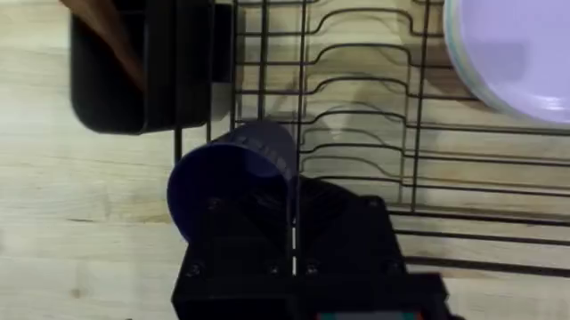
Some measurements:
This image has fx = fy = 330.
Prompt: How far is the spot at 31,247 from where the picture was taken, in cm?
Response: about 36.2 centimeters

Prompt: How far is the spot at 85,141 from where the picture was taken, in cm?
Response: about 34.3 centimeters

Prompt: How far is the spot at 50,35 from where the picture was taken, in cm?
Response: about 33.6 centimeters

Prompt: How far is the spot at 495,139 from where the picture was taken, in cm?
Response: about 30.6 centimeters

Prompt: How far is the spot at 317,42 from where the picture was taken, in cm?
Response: about 31.1 centimeters

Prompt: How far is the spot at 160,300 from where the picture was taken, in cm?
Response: about 35.5 centimeters

